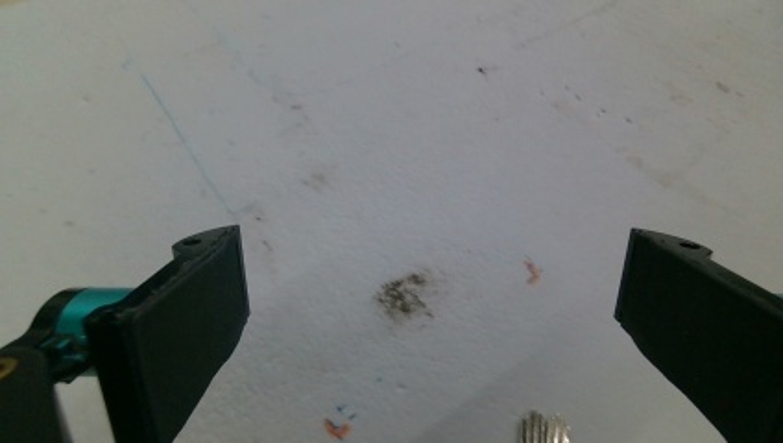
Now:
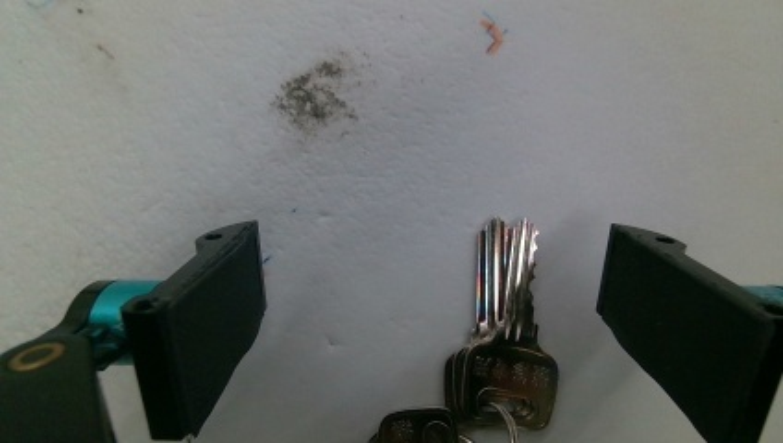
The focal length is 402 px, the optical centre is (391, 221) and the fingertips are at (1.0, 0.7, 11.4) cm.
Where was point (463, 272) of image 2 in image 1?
out of view
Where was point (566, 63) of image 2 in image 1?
[585, 298]
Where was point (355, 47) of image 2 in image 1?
[436, 266]
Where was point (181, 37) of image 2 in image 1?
[319, 243]
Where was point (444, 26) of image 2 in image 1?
[497, 261]
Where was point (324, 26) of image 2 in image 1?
[415, 250]
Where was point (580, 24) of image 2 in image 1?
[595, 272]
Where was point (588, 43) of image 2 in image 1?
[601, 286]
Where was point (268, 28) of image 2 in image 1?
[378, 246]
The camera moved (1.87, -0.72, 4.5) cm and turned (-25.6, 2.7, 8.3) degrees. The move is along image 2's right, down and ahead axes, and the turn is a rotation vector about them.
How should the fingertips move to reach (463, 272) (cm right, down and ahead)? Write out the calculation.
In image 1: out of view, so can't triangulate
Estimated depth ≈ 11.0 cm
Right of the camera = (x - centre x) * depth / focal length = (463 - 391) * 11.0 / 402 = 2.0 cm
Down from the camera = (y - centre y) * depth / focal length = (272 - 221) * 11.0 / 402 = 1.4 cm
From the fingertips = (right, down, depth) - fingertips = (2.0, 1.4, 11.0) - (1.0, 0.7, 11.4) = (1.0, 0.7, -0.4) cm
Between the fingers? yes
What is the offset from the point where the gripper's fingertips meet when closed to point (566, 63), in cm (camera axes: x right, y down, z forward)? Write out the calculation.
In image 1: (585, 298)
Lens distortion: small
Without the rotation = (585, 298) rotated by (25.6, -2.7, -8.3) degrees = (563, 88)
Parallax in y = 88 - 63 = 25 px
Pixels from centre = 88 - 221 = -133 px
Depth = (focal length * move down - pixels from centre * move ahead) / parallax = (402 * (-0.72) - (-133) * 4.5) / 25 = (-289.44 - (-598.5)) / 25 = 309.06 / 25 = 12.4 cm
Right of the camera = (x - centre x) * depth / focal length = (566 - 391) * 12.4 / 402 = 5.4 cm
Down from the camera = (y - centre y) * depth / focal length = (63 - 221) * 12.4 / 402 = -4.9 cm
From the fingertips = (right, down, depth) - fingertips = (5.4, -4.9, 12.4) - (1.0, 0.7, 11.4) = (4.4, -5.6, 1.0) cm
Between the fingers? no
